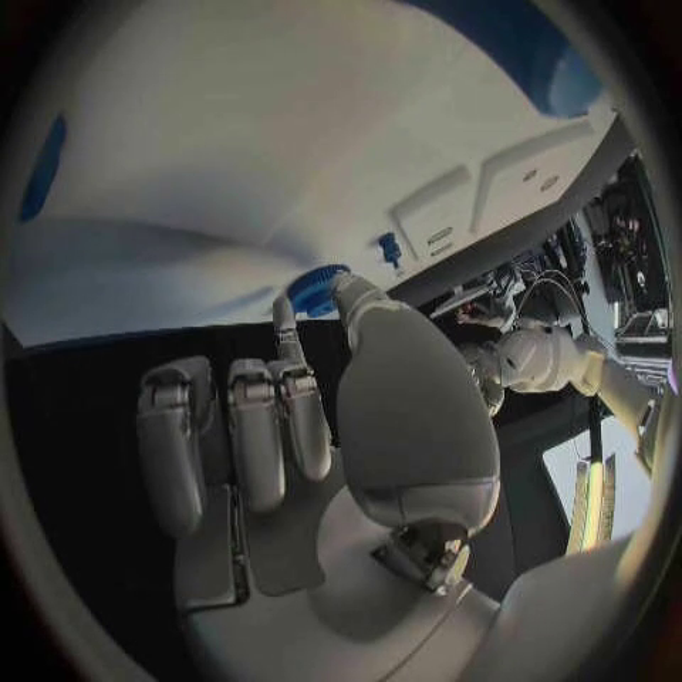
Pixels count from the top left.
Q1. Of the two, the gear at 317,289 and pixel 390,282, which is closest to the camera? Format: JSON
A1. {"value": "gear at 317,289"}

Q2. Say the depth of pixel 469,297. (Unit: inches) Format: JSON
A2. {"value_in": 49}

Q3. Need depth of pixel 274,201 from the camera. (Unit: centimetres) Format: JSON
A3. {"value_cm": 7}

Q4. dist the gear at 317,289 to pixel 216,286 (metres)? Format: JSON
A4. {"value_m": 0.07}

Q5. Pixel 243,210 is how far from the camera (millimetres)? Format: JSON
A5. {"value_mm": 64}

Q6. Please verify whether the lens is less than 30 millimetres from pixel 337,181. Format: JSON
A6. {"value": false}

